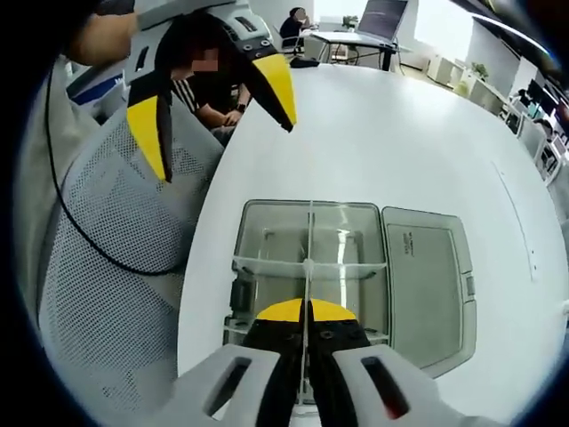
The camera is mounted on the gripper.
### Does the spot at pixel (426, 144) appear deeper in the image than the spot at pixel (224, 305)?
Yes

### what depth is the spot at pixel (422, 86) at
0.442 m

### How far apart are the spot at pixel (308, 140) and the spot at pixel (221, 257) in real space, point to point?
0.202 m

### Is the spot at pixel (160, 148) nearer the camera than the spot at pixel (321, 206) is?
Yes

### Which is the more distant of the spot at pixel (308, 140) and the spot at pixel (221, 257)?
The spot at pixel (308, 140)

